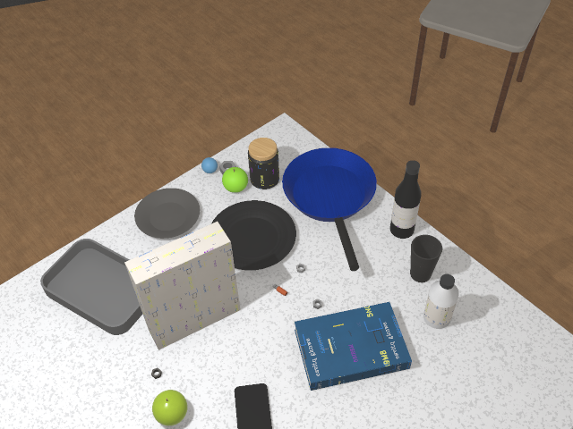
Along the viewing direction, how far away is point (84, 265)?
Roughly 1.66 m.
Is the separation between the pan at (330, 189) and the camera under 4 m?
Yes
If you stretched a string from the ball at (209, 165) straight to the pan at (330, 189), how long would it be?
Close to 0.32 m.
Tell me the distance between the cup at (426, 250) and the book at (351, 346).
Around 0.30 m, point to point.
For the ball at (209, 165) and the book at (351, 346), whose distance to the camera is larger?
The farther one is the ball.
